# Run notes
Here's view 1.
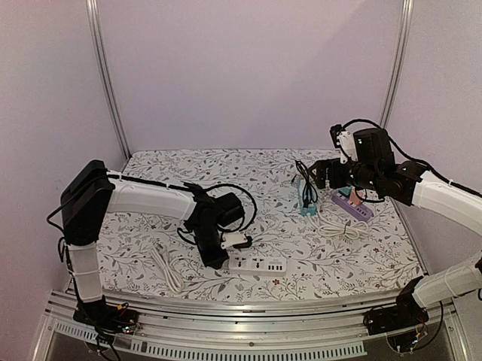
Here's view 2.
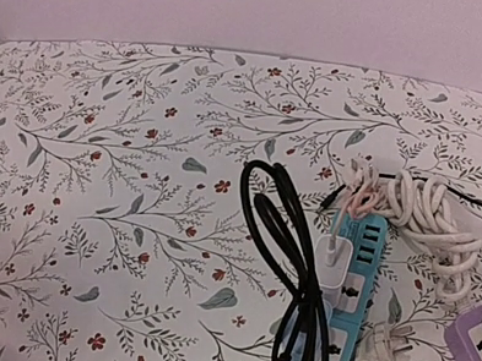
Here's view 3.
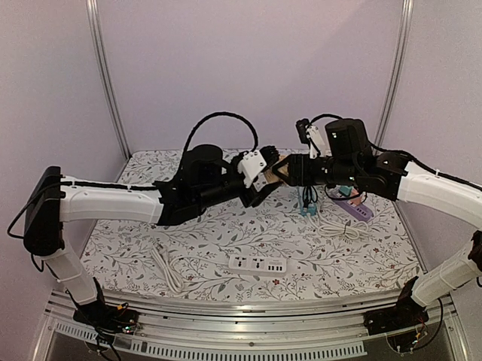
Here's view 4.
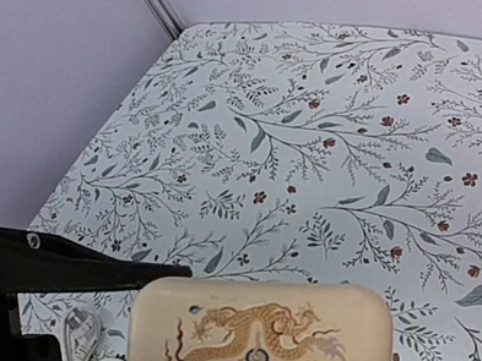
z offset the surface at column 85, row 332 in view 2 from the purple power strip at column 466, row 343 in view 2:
0.081 metres
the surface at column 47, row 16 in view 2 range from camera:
0.654 metres
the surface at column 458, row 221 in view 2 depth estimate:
0.372 metres
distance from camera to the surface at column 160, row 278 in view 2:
0.380 metres
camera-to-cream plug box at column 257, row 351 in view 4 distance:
0.077 metres
